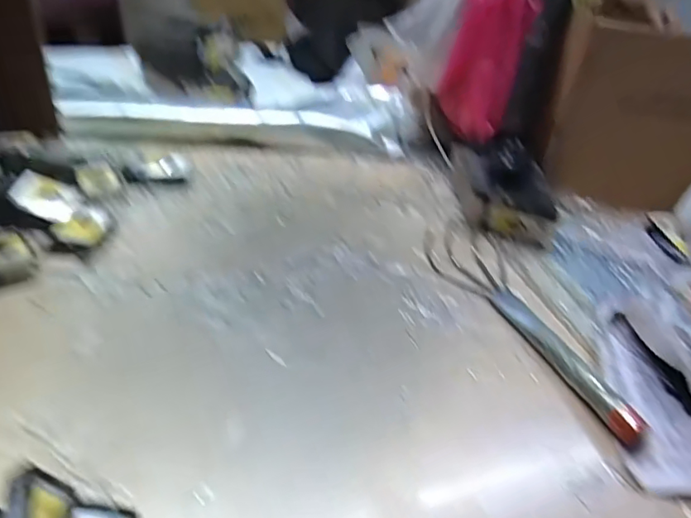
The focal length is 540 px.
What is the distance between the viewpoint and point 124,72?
3.319 ft

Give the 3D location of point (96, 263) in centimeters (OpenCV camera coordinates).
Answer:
(-28.8, 0.4, 62.1)

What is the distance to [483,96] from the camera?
734 millimetres

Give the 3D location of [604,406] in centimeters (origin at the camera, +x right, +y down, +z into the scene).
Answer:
(24.1, 13.6, 51.3)

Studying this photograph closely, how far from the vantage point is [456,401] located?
0.522 metres

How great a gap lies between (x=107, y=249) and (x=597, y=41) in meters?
0.857

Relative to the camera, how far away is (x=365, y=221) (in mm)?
748

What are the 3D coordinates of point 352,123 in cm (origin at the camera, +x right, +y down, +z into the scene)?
(1.2, -22.3, 87.6)

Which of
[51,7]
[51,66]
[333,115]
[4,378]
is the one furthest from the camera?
[51,7]

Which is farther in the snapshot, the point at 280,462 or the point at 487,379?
the point at 487,379

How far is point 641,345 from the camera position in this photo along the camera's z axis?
59.5 centimetres

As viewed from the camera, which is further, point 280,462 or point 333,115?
point 333,115

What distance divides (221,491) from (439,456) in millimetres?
185

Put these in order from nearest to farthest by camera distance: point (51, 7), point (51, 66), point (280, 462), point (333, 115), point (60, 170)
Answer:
point (280, 462), point (60, 170), point (333, 115), point (51, 66), point (51, 7)

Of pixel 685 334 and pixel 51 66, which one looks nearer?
pixel 685 334

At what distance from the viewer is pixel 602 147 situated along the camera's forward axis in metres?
1.031

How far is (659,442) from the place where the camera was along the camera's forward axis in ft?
1.637

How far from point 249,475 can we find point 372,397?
131 millimetres

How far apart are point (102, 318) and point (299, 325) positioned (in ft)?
0.668

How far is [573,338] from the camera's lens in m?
0.599

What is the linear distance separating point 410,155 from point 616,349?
1.443ft

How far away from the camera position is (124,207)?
2.344 feet

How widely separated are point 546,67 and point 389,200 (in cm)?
30.2
